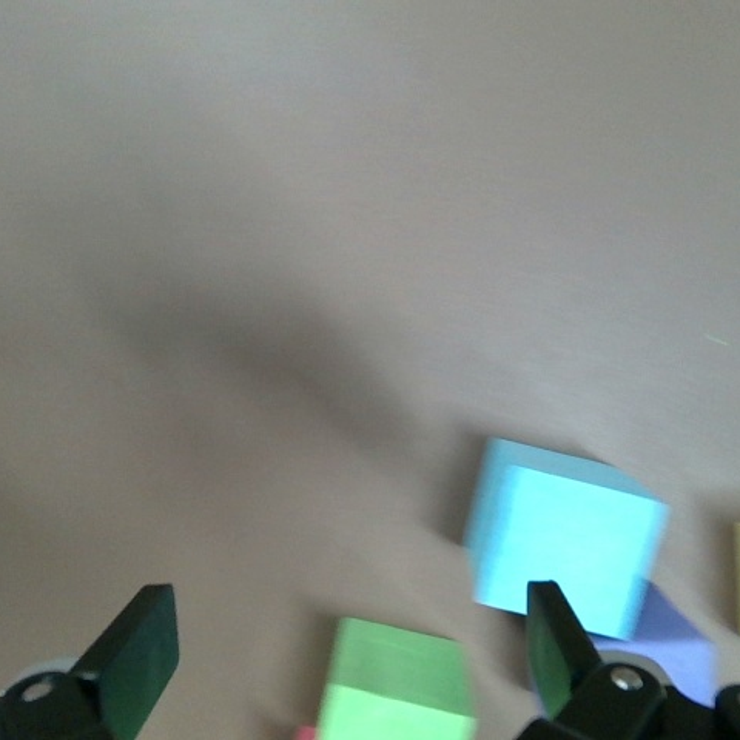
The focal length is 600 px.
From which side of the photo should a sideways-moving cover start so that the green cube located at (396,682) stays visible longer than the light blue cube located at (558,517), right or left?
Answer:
Right
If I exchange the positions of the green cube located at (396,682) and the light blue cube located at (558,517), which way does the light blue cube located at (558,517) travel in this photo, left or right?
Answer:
Left
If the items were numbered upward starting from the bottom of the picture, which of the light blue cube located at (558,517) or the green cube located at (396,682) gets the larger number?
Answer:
The light blue cube
